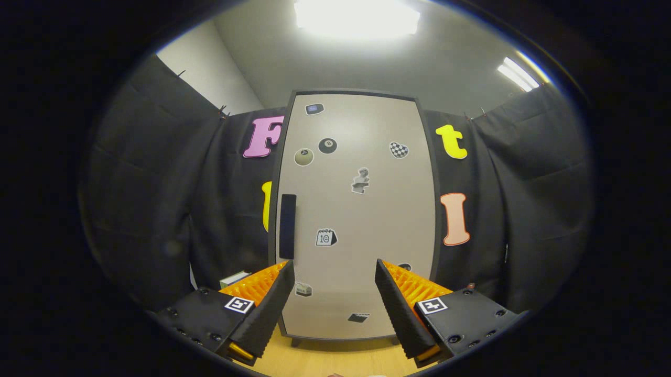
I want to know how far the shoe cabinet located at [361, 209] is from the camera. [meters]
0.309 m

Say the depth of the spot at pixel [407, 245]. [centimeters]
29.6 cm

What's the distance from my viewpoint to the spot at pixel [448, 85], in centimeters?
123.0 cm

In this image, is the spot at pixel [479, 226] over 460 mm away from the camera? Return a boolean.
True

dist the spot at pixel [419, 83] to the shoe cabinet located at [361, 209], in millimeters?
1969 mm

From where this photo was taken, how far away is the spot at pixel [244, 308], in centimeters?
5.6 cm

